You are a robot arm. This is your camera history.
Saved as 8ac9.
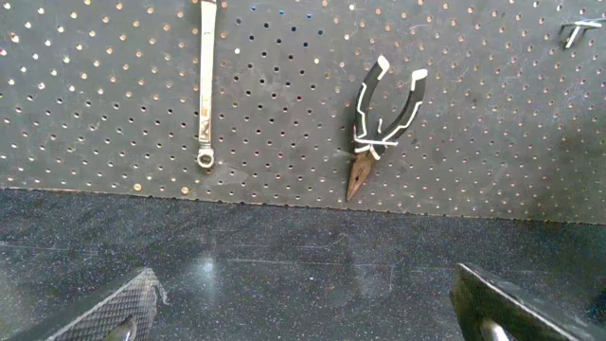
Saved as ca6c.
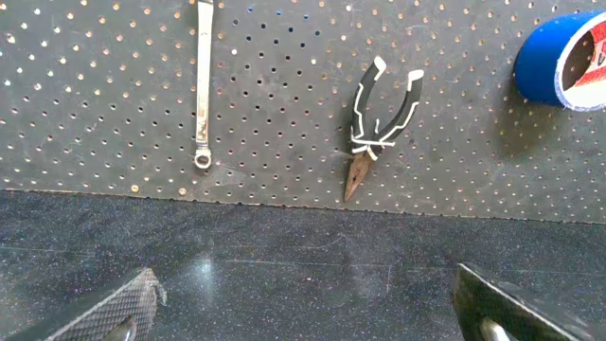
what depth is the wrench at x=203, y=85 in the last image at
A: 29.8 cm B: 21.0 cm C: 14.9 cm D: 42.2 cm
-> A
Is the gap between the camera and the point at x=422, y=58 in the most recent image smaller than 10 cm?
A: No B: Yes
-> A
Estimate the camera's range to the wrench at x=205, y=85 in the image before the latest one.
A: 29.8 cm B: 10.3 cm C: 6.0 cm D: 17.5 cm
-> A
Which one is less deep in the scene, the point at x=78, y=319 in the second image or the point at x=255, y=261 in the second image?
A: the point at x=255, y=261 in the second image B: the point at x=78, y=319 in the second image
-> B
